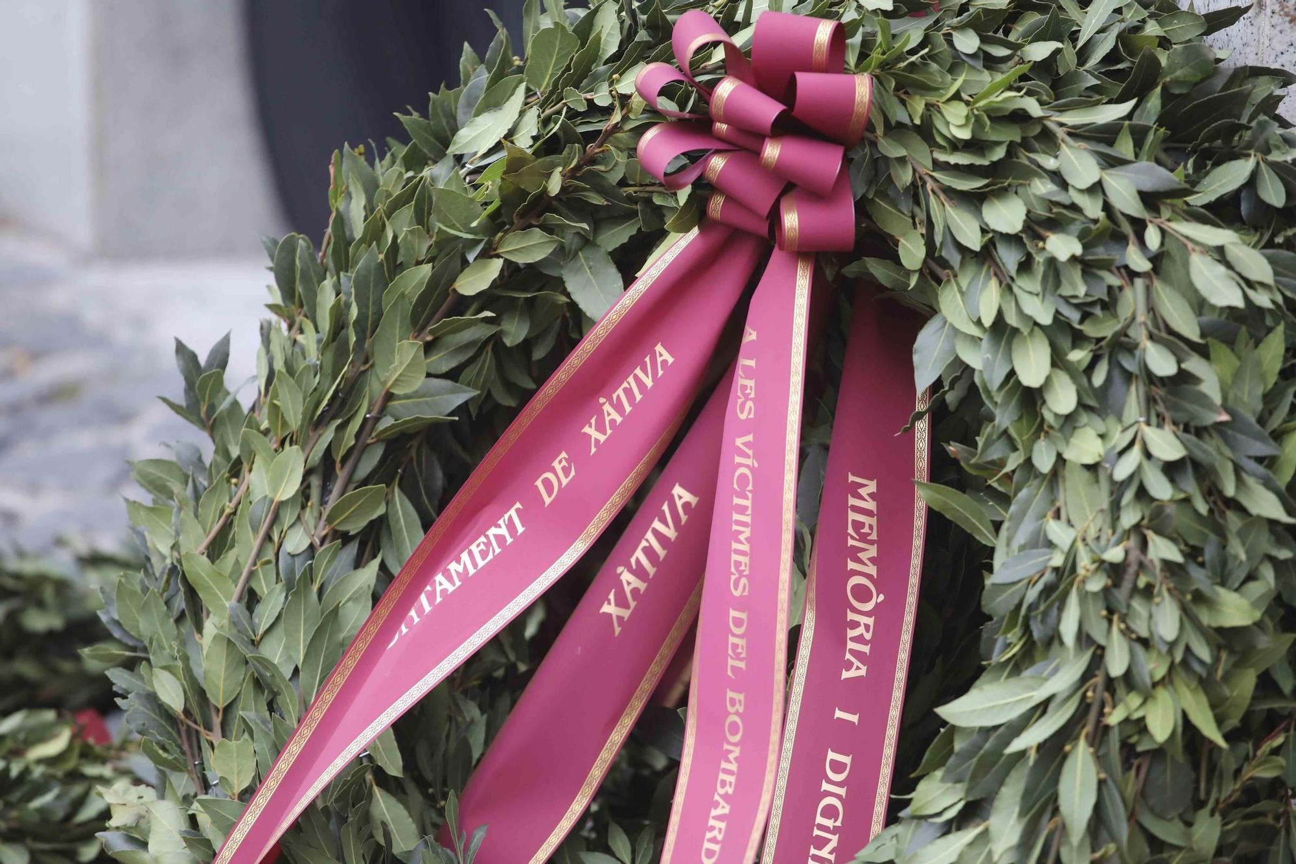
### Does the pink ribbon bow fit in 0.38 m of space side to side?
Yes.

